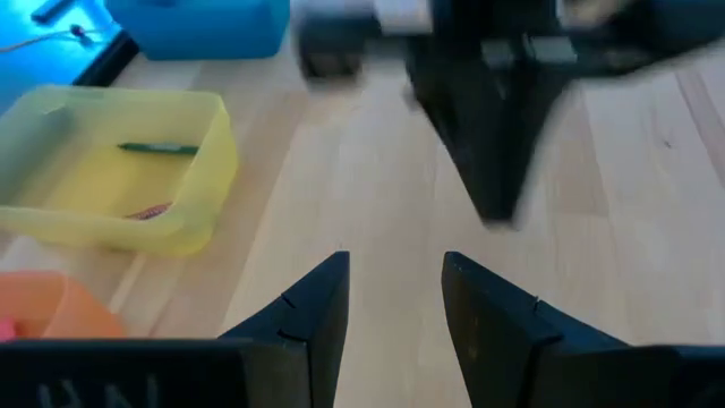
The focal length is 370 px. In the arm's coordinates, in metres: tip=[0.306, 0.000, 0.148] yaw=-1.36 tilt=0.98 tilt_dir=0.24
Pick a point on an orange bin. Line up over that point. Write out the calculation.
Orange bin: pixel (34, 305)
Going straight down, the gripper lands at: (392, 382)
Offset right in the image ~ -0.255 m
Offset up in the image ~ 0.048 m
Image right, in the arm's axes = (cos(yaw), sin(yaw)) = (cos(-1.36), sin(-1.36)) = (0.209, -0.978)
Image up, in the arm's axes = (-sin(yaw), cos(yaw)) = (0.978, 0.209)
Move = offset right * image right + offset up * image up = -0.255 * (0.209, -0.978) + 0.048 * (0.978, 0.209) = (-0.006, 0.259) m
Target = tip + move = (0.306, 0.000) + (-0.006, 0.259) = (0.300, 0.259) m
Distance to move = sqrt((-0.006)**2 + 0.259**2) = 0.259 m
Lined up before moving (within 0.02 m)? 0.259 >= 0.02, so no
